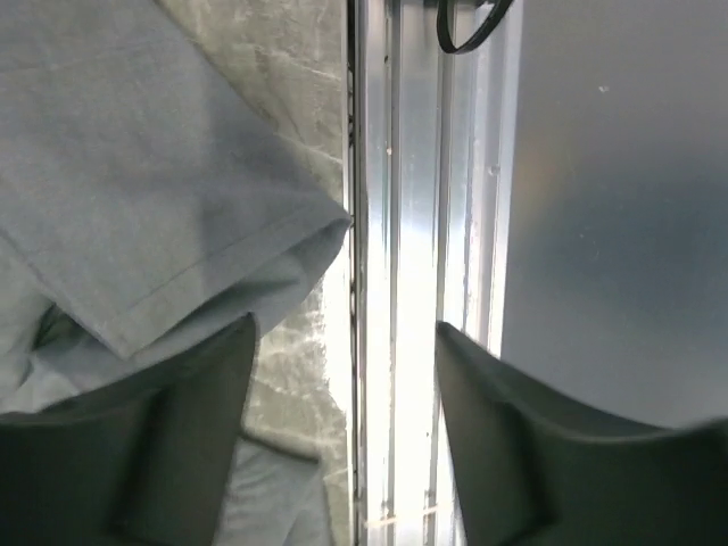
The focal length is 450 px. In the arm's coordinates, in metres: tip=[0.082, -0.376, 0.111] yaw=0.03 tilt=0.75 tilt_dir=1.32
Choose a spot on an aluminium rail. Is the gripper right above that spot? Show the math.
Aluminium rail: pixel (415, 229)
Going straight down, the gripper lands at: (310, 282)
Gap right in the image ≈ 0.061 m
Gap up in the image ≈ 0.026 m
Image right, in the arm's axes = (cos(yaw), sin(yaw)) = (cos(0.03), sin(0.03)) = (1.000, 0.030)
Image up, in the arm's axes = (-sin(yaw), cos(yaw)) = (-0.030, 1.000)
Move = gap right · image right + gap up · image up = 0.061 · (1.000, 0.030) + 0.026 · (-0.030, 1.000) = (0.060, 0.028) m
New position = tip + move = (0.082, -0.376) + (0.060, 0.028) = (0.142, -0.348) m
Length of the move = √(0.060² + 0.028²) = 0.066 m
Lined up (within 0.02 m)? 0.066 ≥ 0.02, so no
